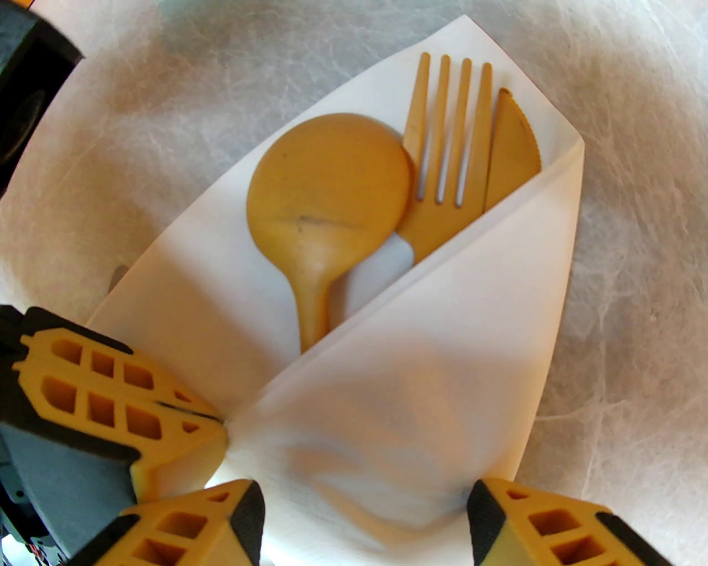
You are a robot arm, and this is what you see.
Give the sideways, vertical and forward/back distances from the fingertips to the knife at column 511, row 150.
0.037 m to the right, 0.082 m up, 0.033 m forward
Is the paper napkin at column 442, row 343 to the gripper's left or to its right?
right
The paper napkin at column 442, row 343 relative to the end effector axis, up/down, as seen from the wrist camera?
0.037 m up
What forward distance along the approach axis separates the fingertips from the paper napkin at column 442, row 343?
0.015 m
